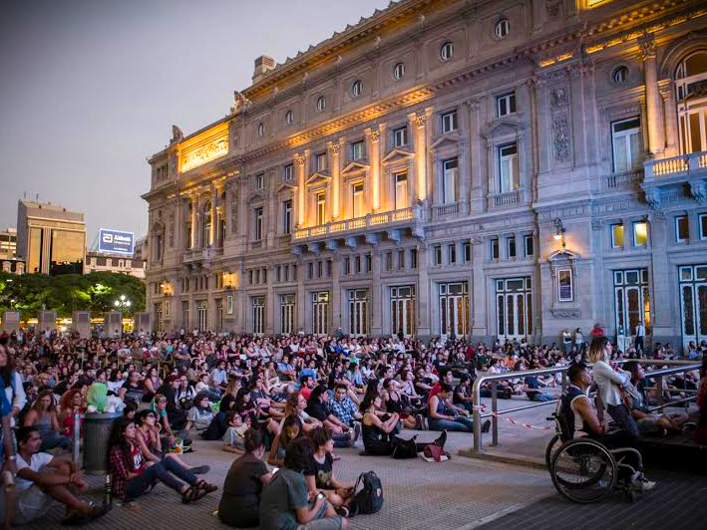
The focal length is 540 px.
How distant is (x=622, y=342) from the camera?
2426 centimetres

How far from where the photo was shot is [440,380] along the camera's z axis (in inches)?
527

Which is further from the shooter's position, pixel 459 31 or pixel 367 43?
pixel 367 43

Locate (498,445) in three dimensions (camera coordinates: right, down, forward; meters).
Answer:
(2.69, 3.37, 10.05)

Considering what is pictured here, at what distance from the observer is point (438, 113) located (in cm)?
3256

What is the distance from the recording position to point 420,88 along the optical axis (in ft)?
107

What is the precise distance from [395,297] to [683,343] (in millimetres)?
16382

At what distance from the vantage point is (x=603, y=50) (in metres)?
25.7

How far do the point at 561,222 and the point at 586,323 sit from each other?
4943 millimetres

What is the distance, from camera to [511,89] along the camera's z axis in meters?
29.2

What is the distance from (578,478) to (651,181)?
1998cm

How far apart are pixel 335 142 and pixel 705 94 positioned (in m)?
22.8

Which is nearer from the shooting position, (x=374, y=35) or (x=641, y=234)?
(x=641, y=234)

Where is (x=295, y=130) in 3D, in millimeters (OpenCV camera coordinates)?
(-4475, -10480, 42386)

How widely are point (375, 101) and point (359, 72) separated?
3.67 m

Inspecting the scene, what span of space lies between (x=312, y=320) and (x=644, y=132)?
2470 cm

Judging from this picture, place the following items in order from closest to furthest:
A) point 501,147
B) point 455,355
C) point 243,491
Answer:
point 243,491 < point 455,355 < point 501,147

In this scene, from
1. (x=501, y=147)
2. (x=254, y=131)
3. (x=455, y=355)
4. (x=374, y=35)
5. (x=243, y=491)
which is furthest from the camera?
(x=254, y=131)

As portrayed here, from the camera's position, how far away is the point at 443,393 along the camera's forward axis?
1325 centimetres

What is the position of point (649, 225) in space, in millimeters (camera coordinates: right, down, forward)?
(13137, -1749, 23721)

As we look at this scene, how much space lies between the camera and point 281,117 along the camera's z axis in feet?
146

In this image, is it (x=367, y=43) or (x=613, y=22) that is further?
(x=367, y=43)

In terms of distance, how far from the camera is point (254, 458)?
6522 millimetres
